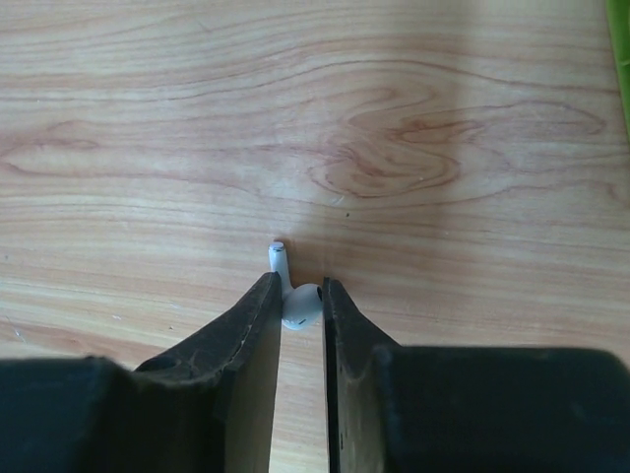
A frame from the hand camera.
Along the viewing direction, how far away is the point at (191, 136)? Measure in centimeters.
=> It's roughly 14.1 cm from the lens.
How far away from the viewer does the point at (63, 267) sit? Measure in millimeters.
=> Estimated at 184 mm.
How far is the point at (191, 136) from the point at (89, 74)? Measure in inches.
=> ~1.6 in
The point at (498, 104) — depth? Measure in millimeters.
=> 113 mm from the camera.
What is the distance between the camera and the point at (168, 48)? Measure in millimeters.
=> About 129 mm from the camera.
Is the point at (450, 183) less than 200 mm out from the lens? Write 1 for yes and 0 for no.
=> 1
